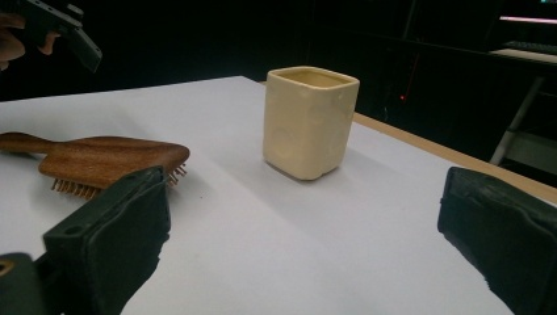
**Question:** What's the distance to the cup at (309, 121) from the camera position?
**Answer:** roughly 280 millimetres

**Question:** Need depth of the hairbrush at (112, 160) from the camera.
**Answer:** roughly 241 millimetres

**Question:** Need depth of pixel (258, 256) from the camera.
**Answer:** roughly 224 millimetres

